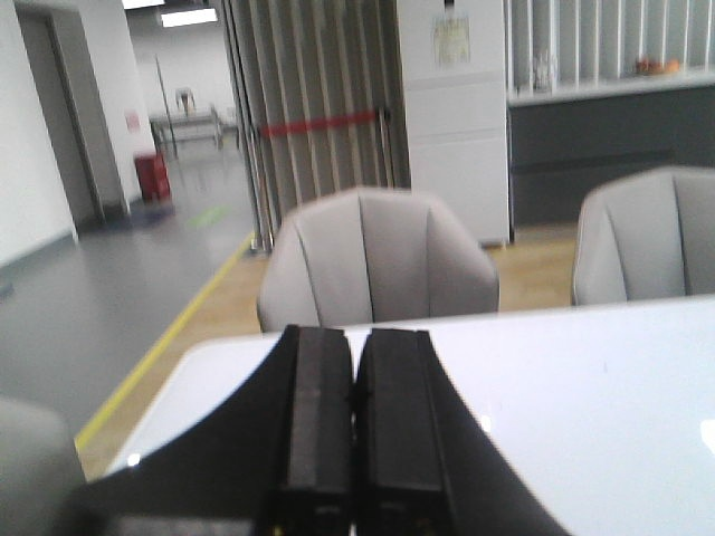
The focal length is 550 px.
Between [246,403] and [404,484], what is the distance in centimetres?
2.8

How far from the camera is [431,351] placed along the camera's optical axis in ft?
0.347

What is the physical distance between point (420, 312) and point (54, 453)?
2.246 feet

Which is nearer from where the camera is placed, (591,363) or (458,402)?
(458,402)

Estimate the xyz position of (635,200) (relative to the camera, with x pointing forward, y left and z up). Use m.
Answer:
(1.045, -0.524, 0.081)

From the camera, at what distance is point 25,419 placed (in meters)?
0.724

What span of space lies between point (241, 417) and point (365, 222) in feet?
3.576

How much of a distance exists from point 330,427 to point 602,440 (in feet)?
1.997

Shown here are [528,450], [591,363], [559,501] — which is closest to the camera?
[559,501]

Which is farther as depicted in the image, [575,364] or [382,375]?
[575,364]

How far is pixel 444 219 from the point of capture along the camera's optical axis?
1.130 m

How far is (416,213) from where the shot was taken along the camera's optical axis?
1.138m

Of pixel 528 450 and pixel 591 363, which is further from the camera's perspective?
pixel 591 363

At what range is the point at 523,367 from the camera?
0.747 m

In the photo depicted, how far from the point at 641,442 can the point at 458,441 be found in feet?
2.000

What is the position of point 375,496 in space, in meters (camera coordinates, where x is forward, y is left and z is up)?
(0.071, -0.002, -0.033)

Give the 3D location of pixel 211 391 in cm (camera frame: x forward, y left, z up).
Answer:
(78.4, 20.9, -21.1)

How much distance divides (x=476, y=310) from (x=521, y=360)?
30.0 cm

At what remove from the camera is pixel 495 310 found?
1062 mm

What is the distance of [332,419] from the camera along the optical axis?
0.279ft

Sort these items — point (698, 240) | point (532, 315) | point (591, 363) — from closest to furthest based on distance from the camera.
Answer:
point (591, 363) → point (532, 315) → point (698, 240)

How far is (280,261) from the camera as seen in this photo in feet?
3.559

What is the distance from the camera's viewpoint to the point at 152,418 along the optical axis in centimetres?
73.8
